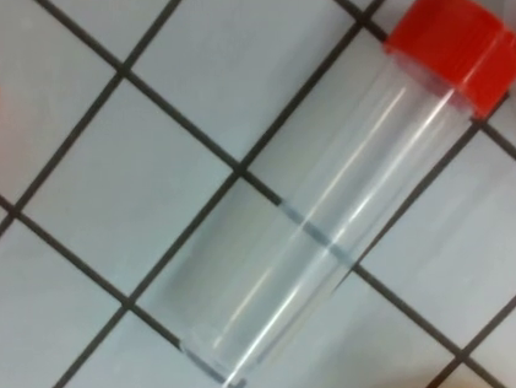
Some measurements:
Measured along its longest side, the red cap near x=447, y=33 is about 2.8 centimetres.
